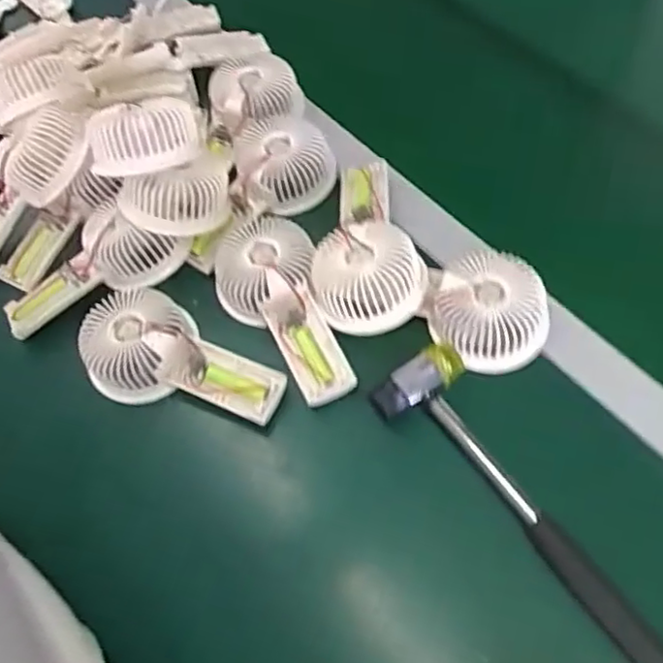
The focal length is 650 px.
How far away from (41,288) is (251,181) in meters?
0.20

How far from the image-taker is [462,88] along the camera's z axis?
3.073 ft

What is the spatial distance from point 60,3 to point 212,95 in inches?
11.00

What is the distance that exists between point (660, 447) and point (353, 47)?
2.527ft

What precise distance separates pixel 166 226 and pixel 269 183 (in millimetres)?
101

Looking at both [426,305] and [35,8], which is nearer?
[426,305]

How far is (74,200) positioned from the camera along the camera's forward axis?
0.58 metres

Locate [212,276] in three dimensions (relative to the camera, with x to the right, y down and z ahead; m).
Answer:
(-0.099, -0.046, 0.546)

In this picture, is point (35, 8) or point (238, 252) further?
point (35, 8)

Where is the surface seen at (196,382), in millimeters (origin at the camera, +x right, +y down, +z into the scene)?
(-102, 38, 492)

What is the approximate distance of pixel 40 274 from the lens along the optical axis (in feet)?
1.84

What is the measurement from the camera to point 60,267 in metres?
0.55

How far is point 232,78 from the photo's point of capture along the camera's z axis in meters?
0.62

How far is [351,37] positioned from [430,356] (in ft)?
2.26

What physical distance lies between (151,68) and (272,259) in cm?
25.6

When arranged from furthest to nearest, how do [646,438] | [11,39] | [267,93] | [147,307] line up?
[11,39] > [267,93] > [147,307] > [646,438]

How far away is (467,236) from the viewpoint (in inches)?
21.89

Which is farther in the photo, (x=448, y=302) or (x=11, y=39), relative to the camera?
(x=11, y=39)

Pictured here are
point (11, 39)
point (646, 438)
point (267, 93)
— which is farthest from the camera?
point (11, 39)

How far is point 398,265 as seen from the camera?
1.601 ft

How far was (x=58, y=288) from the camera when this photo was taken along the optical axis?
54.7 centimetres

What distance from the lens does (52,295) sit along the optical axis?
545 millimetres

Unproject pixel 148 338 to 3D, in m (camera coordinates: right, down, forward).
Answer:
(-0.138, 0.006, 0.496)
